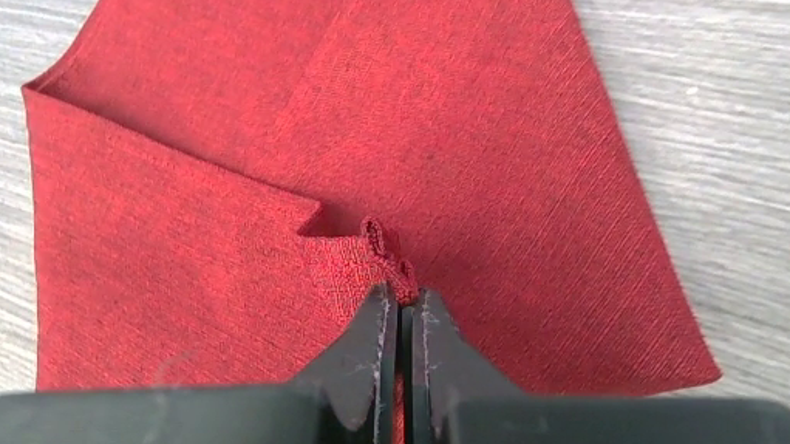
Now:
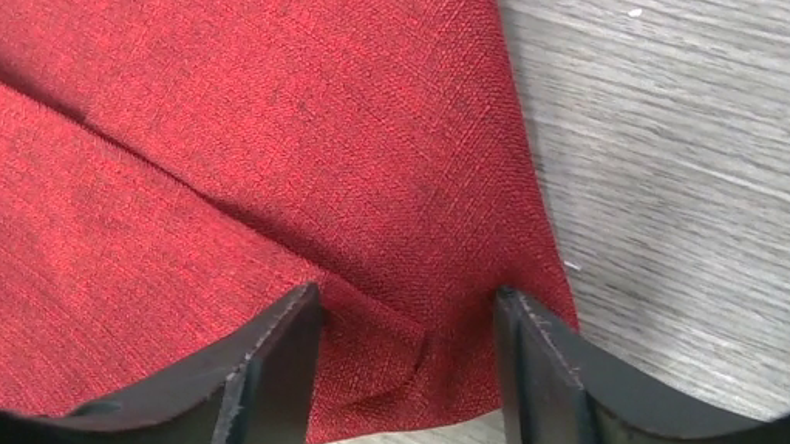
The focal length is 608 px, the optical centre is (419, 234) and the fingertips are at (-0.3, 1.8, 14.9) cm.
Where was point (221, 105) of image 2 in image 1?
[357, 169]
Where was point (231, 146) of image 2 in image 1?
[366, 197]
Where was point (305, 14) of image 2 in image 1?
[436, 93]
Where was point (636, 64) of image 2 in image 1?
[697, 127]
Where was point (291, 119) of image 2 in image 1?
[421, 168]
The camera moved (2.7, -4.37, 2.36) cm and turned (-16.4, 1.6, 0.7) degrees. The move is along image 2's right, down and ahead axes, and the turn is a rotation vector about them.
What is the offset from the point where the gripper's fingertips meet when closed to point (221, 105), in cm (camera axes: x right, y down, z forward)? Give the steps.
In image 1: (357, 169)
Lens distortion: small
With the camera's turn undone = (357, 169) rotated by (16.4, -1.6, -0.7) degrees = (332, -17)
Parallax in y = -17 - 105 = -122 px
Pixels from centre = -17 - 234 = -251 px
Depth = (focal length · move down - pixels from centre · move ahead) / parallax = (608 · (-4.37) - (-251) · 2.36) / (-122) = (-2656.96 - (-592.36)) / (-122) = -2064.6 / (-122) = 16.9 cm
Right of the camera = (x - centre x) · depth / focal length = (221 - 419) · 16.9 / 608 = -5.5 cm
Down from the camera = (y - centre y) · depth / focal length = (105 - 234) · 16.9 / 608 = -3.6 cm
From the fingertips = (right, down, depth) - fingertips = (-5.5, -3.6, 16.9) - (-0.3, 1.8, 14.9) = (-5.2, -5.4, 2.0) cm
Between the fingers? no
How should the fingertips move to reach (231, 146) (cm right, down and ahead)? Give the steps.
In image 1: (366, 197)
Lens distortion: small
With the camera's turn undone = (366, 197) rotated by (16.4, -1.6, -0.7) degrees = (343, 15)
Parallax in y = 15 - 146 = -131 px
Pixels from centre = 15 - 234 = -219 px
Depth = (focal length · move down - pixels from centre · move ahead) / parallax = (608 · (-4.37) - (-219) · 2.36) / (-131) = (-2656.96 - (-516.84)) / (-131) = -2140.12 / (-131) = 16.3 cm
Right of the camera = (x - centre x) · depth / focal length = (231 - 419) · 16.3 / 608 = -5.0 cm
Down from the camera = (y - centre y) · depth / focal length = (146 - 234) · 16.3 / 608 = -2.4 cm
From the fingertips = (right, down, depth) - fingertips = (-5.0, -2.4, 16.3) - (-0.3, 1.8, 14.9) = (-4.7, -4.2, 1.4) cm
Between the fingers? no
